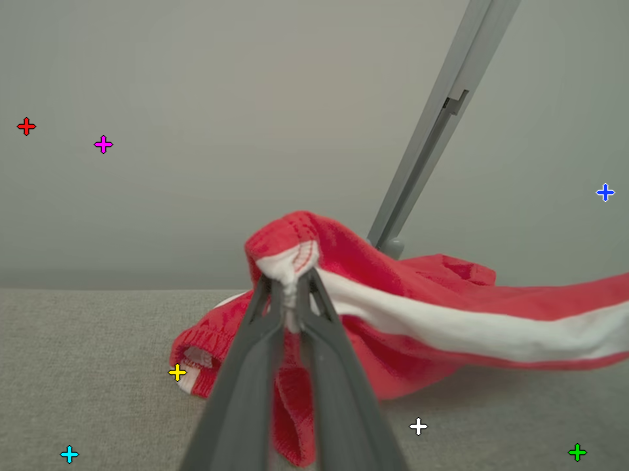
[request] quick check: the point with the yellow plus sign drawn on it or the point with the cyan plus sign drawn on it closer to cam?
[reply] the point with the cyan plus sign drawn on it
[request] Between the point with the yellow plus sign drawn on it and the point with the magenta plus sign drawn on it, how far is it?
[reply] 28.9 cm
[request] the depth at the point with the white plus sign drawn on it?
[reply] 18.5 cm
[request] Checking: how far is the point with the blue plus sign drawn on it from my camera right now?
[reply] 56.1 cm
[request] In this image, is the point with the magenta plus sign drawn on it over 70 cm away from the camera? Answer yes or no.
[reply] no
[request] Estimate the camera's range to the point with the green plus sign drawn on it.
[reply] 20.1 cm
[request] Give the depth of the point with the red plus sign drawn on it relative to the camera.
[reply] 30.9 cm
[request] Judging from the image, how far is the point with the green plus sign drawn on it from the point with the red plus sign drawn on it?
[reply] 54.5 cm
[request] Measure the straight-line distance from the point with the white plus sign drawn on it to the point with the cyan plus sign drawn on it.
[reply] 18.1 cm
